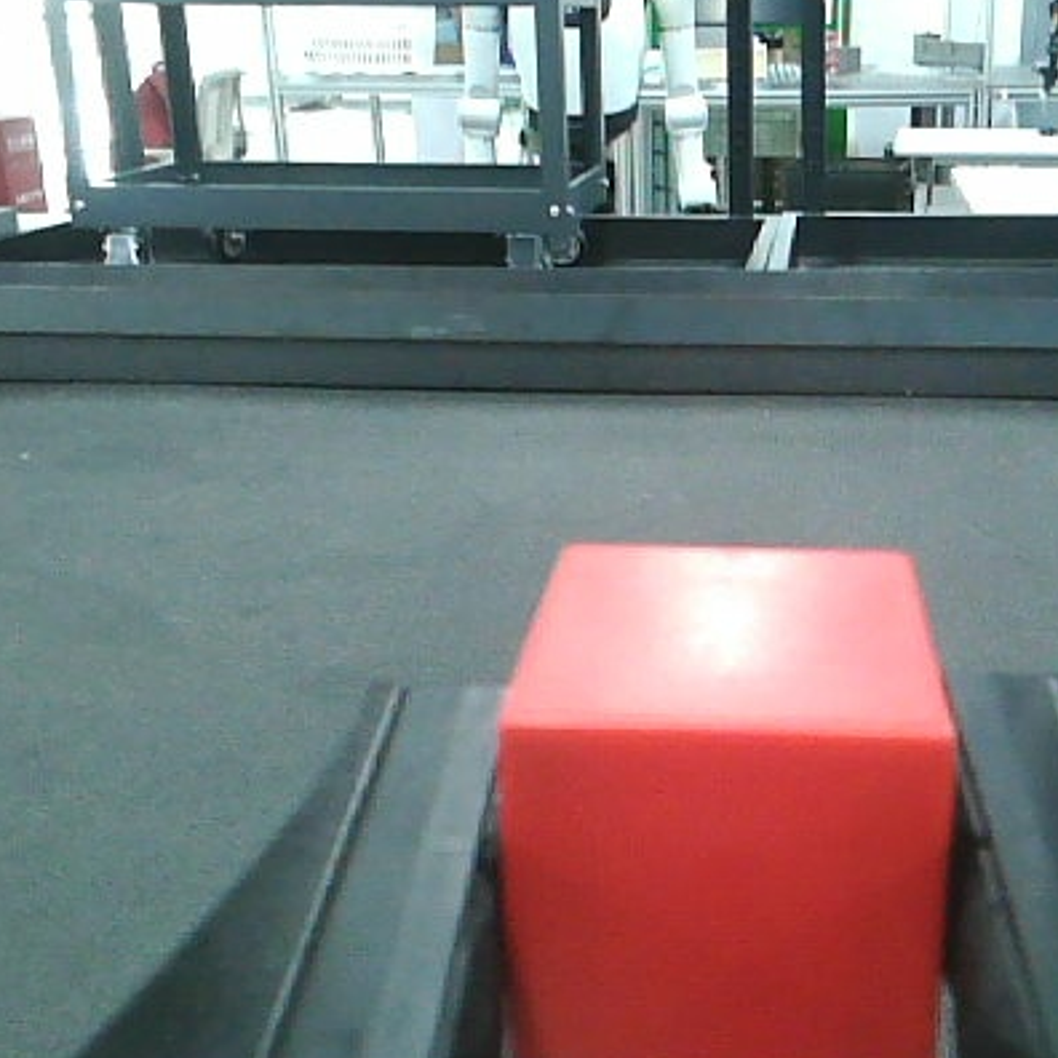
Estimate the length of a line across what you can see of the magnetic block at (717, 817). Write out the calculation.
True span ≈ 3.1 cm
Edge pixels: (498, 817), (957, 817)
Span in the image = 957 - 498 = 459 px
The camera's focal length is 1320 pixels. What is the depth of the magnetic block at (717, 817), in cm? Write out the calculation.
Distance from the camera = focal length × true span / span in the image = 1320 × 3.1 / 459 = 8.9 cm
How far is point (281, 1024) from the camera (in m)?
0.072
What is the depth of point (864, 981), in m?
0.093
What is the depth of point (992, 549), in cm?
73.9
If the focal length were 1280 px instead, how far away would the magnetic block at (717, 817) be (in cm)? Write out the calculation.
Distance from the camera = focal length × true span / span in the image = 1280 × 3.1 / 459 = 8.6 cm
